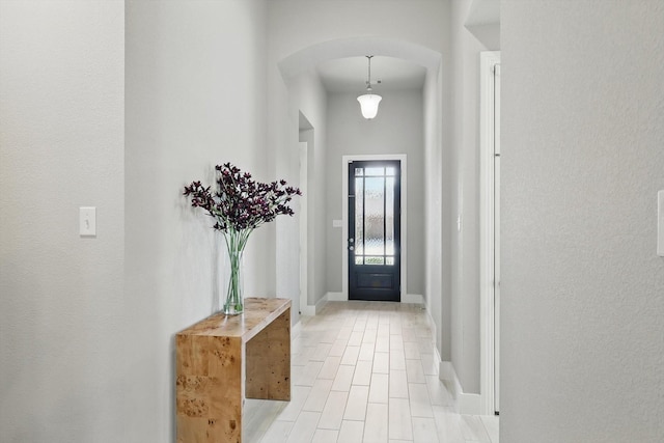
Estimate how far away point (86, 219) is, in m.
1.764
